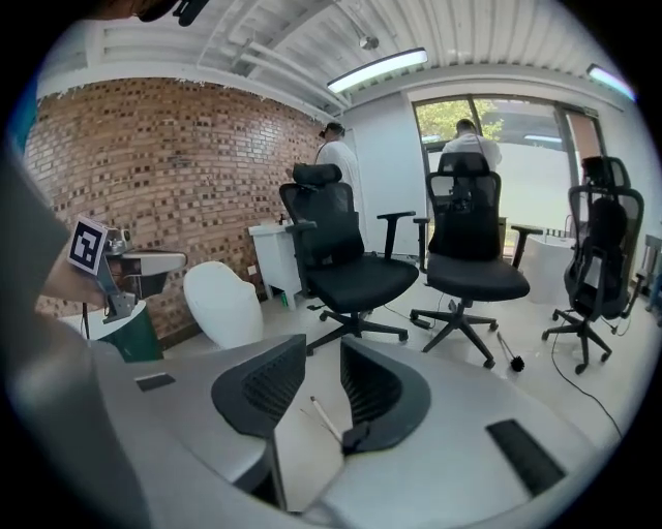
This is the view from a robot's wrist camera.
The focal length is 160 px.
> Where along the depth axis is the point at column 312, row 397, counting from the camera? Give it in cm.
about 63.2 cm
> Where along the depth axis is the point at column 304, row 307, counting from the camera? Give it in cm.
about 151.0 cm
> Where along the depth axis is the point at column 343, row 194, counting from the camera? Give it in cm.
about 109.7 cm
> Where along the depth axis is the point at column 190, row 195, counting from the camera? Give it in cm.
about 104.7 cm
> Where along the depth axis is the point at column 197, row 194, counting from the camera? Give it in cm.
about 108.7 cm
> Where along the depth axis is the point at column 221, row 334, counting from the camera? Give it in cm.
about 87.1 cm
